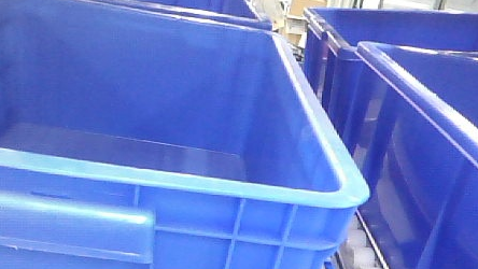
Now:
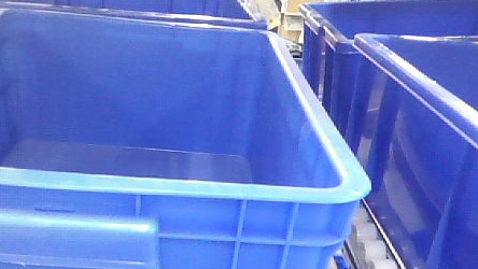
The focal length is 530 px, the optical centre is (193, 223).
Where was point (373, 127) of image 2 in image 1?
[369, 136]
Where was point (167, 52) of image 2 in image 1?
[170, 45]
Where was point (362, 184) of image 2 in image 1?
[361, 191]
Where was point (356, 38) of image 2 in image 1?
[359, 45]
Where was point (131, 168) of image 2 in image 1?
[126, 159]
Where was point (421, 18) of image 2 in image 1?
[423, 31]
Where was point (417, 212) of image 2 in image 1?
[408, 222]
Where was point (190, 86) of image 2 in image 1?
[190, 81]
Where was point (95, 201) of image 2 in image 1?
[93, 189]
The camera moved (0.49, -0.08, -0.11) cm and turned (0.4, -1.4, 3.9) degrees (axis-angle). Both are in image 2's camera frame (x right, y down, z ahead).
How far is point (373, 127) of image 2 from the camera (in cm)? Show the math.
In image 1: (369, 136)
Lens distortion: small
Without the rotation = (369, 136) rotated by (-0.4, 1.4, -3.9) degrees = (377, 127)
Shift in x = 377 - 373 = 4 px, too small to triangulate
Depth ≈ 58.1 cm
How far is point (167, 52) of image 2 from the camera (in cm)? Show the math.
In image 1: (170, 45)
Lens distortion: small
Without the rotation = (170, 45) rotated by (-0.4, 1.4, -3.9) degrees = (171, 51)
Shift in x = 171 - 167 = 4 px, too small to triangulate
Depth ≈ 62.6 cm
